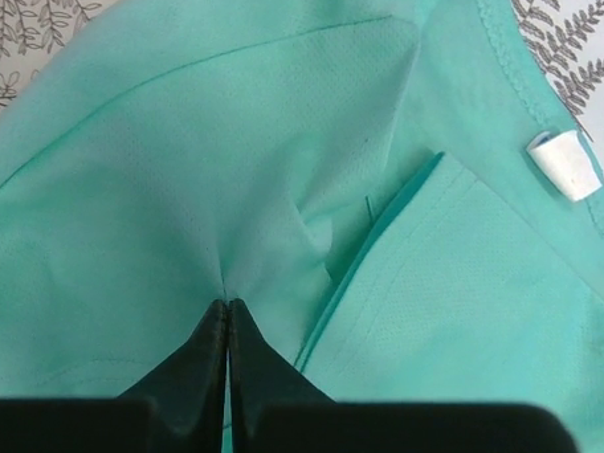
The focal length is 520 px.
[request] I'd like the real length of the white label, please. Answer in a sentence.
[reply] At its longest, the white label measures roughly 2.7 centimetres.
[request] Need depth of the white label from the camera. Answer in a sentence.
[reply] The distance between the lens and the white label is 19.3 centimetres.
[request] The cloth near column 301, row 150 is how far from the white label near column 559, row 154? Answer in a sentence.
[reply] The actual distance between the white label near column 559, row 154 and the cloth near column 301, row 150 is close to 10.4 centimetres.
